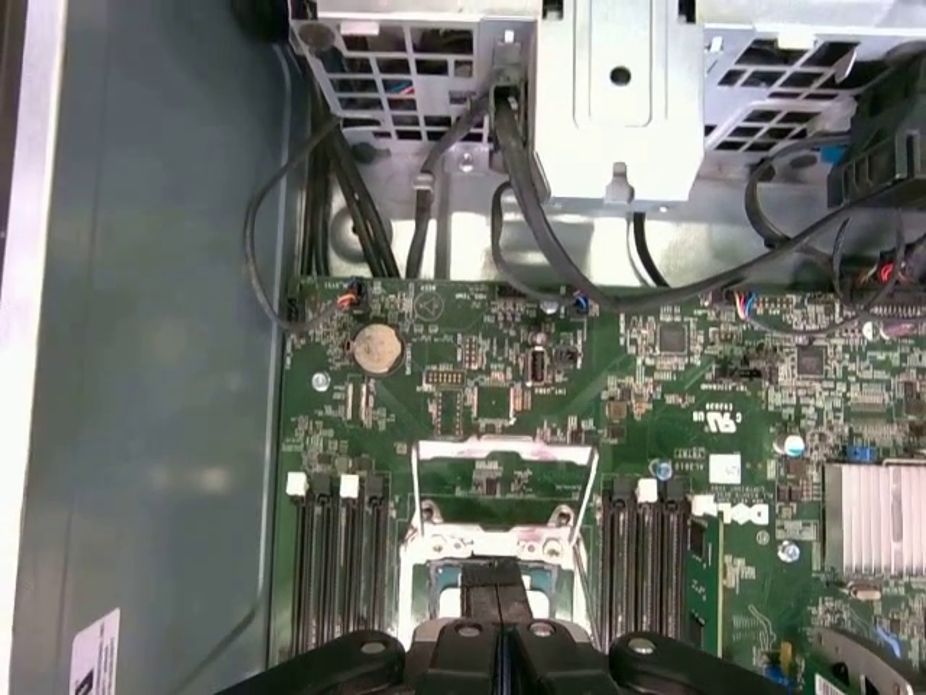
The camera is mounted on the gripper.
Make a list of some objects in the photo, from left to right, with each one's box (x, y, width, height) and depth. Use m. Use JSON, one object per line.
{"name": "black cable", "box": [243, 119, 94, 214], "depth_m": 0.223}
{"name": "green motherboard", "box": [271, 279, 655, 407], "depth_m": 0.235}
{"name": "black memory slot", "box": [292, 495, 23, 161], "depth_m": 0.231}
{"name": "black memory slot", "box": [315, 497, 24, 147], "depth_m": 0.232}
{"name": "black memory slot", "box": [363, 476, 25, 154], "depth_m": 0.233}
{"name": "black cable", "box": [405, 94, 84, 185], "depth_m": 0.258}
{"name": "black cable", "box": [490, 182, 73, 121], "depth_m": 0.233}
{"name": "black cable", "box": [495, 101, 382, 212], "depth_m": 0.175}
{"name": "black memory slot", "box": [600, 478, 37, 166], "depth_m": 0.229}
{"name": "black cable", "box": [632, 213, 38, 75], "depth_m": 0.245}
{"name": "black memory slot", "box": [635, 502, 28, 129], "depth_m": 0.229}
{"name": "black memory slot", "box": [658, 481, 32, 158], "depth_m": 0.221}
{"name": "black cable", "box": [744, 133, 105, 136], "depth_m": 0.229}
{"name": "silver heat sink", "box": [825, 465, 101, 111], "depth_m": 0.224}

